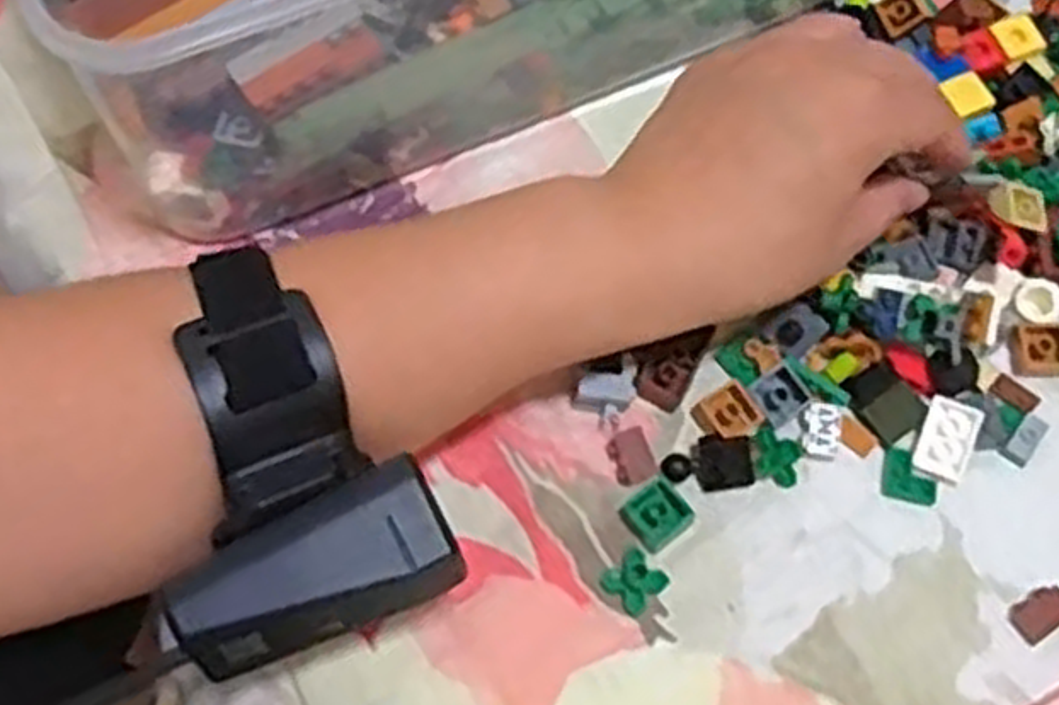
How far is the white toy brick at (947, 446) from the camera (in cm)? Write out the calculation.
Edges: (967, 403), (937, 485)
Actual size ~ 2.8 cm
Apparent size = sqrt((967 - 937)**2 + (485 - 403)**2) = 87 px
Focal length ~ 1200 px
Distance = focal length * actual size / apparent size = 1200 * 2.8 / 87 = 38.6 cm
